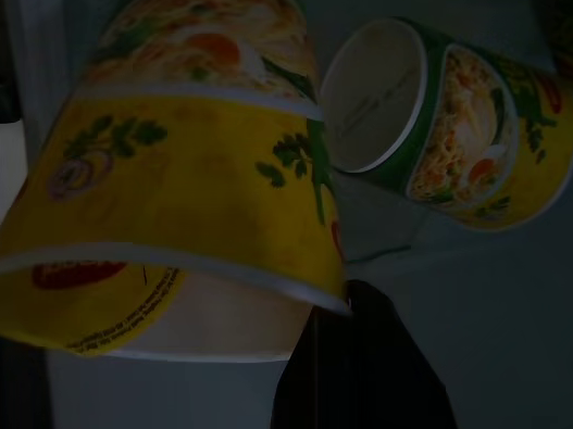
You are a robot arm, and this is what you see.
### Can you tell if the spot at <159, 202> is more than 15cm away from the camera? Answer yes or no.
no

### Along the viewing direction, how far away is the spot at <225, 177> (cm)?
7.6cm

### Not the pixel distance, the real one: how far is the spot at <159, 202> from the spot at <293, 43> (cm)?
6.2cm

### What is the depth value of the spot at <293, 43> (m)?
0.112m

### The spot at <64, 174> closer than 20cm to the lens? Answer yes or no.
yes

